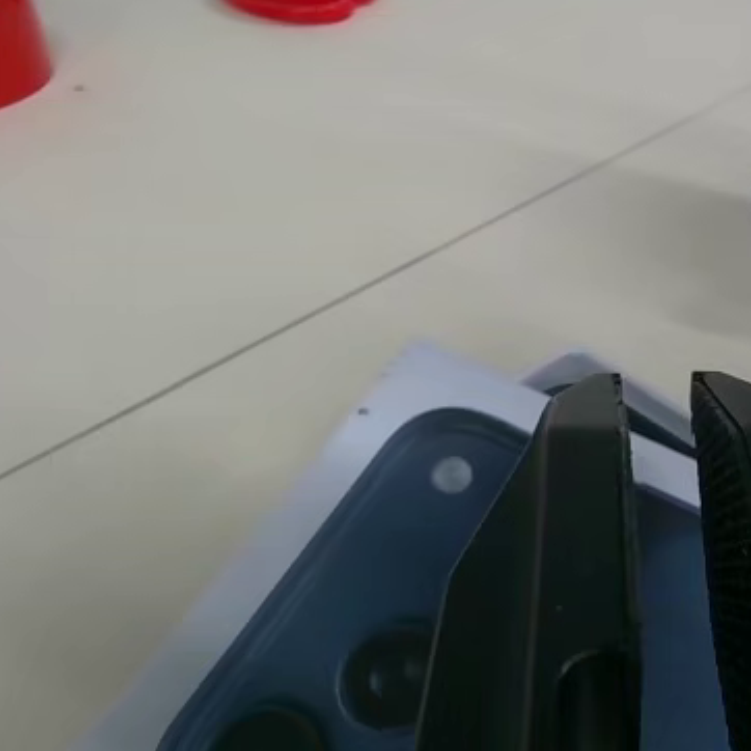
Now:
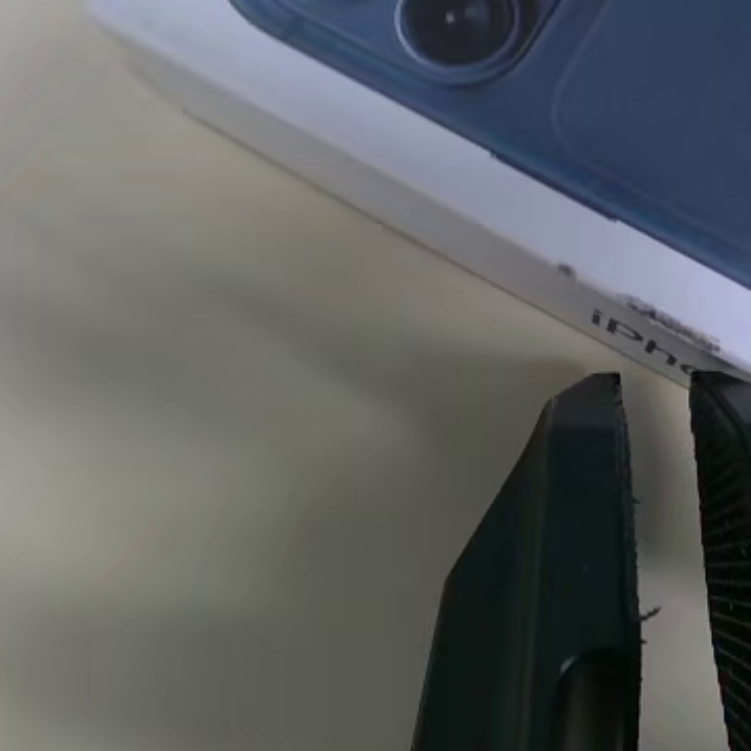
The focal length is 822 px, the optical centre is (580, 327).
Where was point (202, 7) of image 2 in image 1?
out of view
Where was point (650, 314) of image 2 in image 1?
out of view
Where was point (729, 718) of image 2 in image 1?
on the gripper
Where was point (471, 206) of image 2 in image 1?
out of view
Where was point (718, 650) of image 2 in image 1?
on the gripper
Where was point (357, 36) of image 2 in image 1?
out of view
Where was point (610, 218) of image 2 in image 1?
out of view
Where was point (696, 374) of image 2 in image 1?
on the gripper
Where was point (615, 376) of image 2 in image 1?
on the gripper
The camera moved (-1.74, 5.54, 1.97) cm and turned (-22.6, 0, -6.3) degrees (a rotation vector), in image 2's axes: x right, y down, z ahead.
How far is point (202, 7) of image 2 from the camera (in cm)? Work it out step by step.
Same point in image 1: out of view, so can't triangulate
Estimated depth ≈ 9.9 cm
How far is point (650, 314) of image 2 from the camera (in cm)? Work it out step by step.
Same point in image 1: out of view, so can't triangulate
Estimated depth ≈ 9.4 cm
